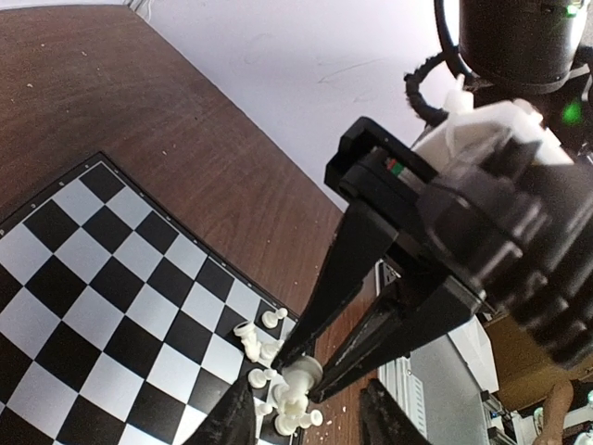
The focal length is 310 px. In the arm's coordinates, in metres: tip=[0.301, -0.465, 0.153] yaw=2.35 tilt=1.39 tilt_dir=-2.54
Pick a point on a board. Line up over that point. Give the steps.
Board: at (120, 310)
Going straight down, the gripper lands at: (164, 433)
Gap right in the image ≈ -0.053 m
Gap up in the image ≈ 0.065 m
Image right, in the arm's axes = (cos(yaw), sin(yaw)) = (cos(2.35), sin(2.35)) = (-0.703, 0.711)
Image up, in the arm's axes = (-sin(yaw), cos(yaw)) = (-0.711, -0.703)
Move = gap right * image right + gap up * image up = -0.053 * (-0.703, 0.711) + 0.065 * (-0.711, -0.703) = (-0.009, -0.083) m
Target = tip + move = (0.301, -0.465) + (-0.009, -0.083) = (0.292, -0.548) m
Distance to move = sqrt((-0.009)^2 + (-0.083)^2) = 0.083 m
Lined up already (within 0.02 m)? 0.083 >= 0.02, so no
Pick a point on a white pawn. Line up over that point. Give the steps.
White pawn: at (271, 319)
Going straight down, the gripper lands at: (164, 433)
Gap right in the image ≈ 0.070 m
Gap up in the image ≈ 0.126 m
Image right, in the arm's axes = (cos(yaw), sin(yaw)) = (cos(2.35), sin(2.35)) = (-0.703, 0.711)
Image up, in the arm's axes = (-sin(yaw), cos(yaw)) = (-0.711, -0.703)
Move = gap right * image right + gap up * image up = 0.070 * (-0.703, 0.711) + 0.126 * (-0.711, -0.703) = (-0.139, -0.039) m
Target = tip + move = (0.301, -0.465) + (-0.139, -0.039) = (0.162, -0.504) m
Distance to move = sqrt((-0.139)^2 + (-0.039)^2) = 0.144 m
Lined up already (within 0.02 m)? 0.144 >= 0.02, so no
